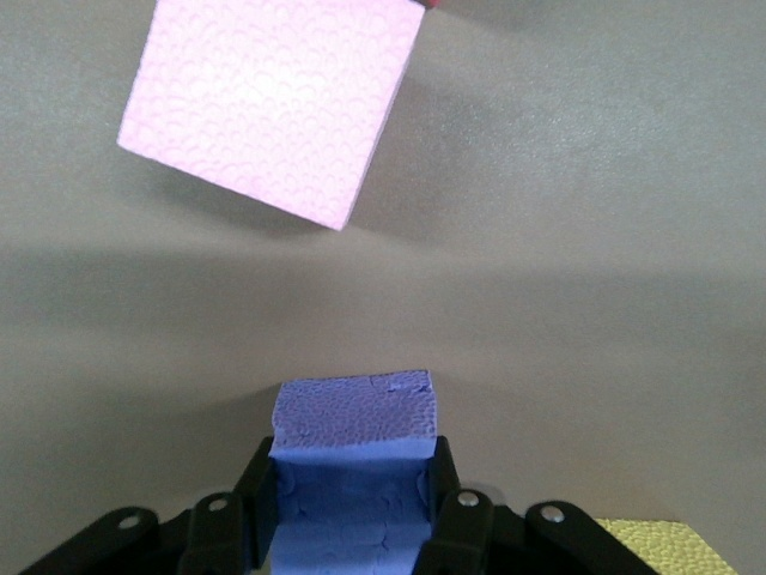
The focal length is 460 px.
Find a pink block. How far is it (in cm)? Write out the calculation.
Location: (273, 101)
Edges: (149, 33), (386, 120)
Span in pixels = sqrt((386 - 149)**2 + (120 - 33)**2) = 252 px
True span ~ 5.8 cm
Depth = focal length * true span / span in pixels = 460 * 5.8 / 252 = 10.6 cm
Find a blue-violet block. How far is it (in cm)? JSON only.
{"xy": [350, 460], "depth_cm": 13.5}
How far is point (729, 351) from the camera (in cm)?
20.0
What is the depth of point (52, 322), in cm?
18.2
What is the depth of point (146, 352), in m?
0.186
